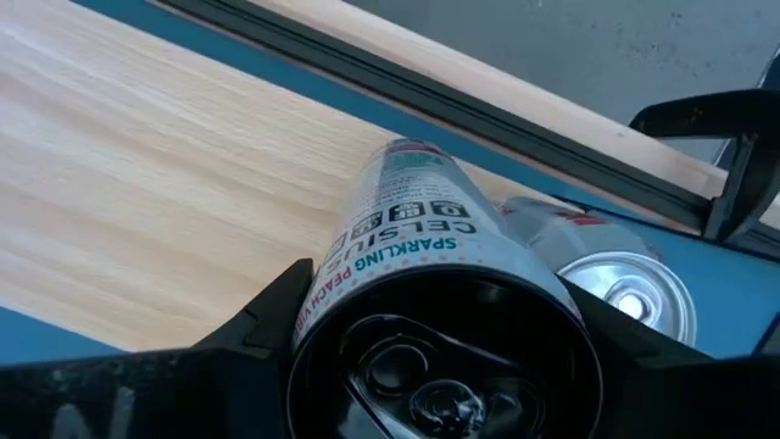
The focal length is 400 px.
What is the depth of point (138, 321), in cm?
25.8
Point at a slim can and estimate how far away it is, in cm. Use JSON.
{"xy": [440, 328], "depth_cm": 6.4}
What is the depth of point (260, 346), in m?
0.061
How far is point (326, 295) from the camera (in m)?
0.066
